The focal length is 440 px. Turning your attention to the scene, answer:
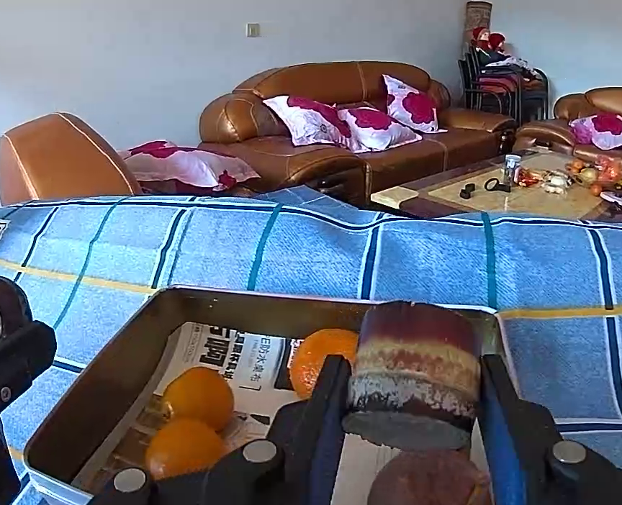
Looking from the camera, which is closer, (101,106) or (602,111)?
(101,106)

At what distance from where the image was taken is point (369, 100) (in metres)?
2.834

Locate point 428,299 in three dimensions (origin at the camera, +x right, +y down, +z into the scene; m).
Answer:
(0.072, 0.030, 0.267)

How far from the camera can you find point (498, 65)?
10.818 ft

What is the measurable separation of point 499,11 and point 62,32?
380.4 centimetres

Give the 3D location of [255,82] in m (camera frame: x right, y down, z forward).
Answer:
(-0.365, -1.011, 2.524)

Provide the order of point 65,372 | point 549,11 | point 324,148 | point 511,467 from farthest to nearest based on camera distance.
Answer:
point 549,11 → point 324,148 → point 65,372 → point 511,467

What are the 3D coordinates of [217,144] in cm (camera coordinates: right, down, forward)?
(-53.5, -58.7, 236.8)

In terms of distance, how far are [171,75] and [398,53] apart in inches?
76.89

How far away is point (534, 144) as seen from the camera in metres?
2.863

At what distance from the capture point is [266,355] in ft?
0.859

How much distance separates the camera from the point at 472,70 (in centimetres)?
351.0

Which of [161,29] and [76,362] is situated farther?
[161,29]

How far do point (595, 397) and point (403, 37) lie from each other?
3.699 meters

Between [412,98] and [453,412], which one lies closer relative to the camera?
[453,412]

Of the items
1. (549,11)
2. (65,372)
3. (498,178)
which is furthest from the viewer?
(549,11)

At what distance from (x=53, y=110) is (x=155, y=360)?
223.1 cm

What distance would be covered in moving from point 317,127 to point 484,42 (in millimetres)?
2308

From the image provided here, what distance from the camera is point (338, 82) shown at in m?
2.742

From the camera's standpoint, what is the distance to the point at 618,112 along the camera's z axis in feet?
9.057

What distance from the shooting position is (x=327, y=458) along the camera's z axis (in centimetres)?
8.5

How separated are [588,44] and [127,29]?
3675 mm

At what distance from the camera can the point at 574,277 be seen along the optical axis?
244 millimetres
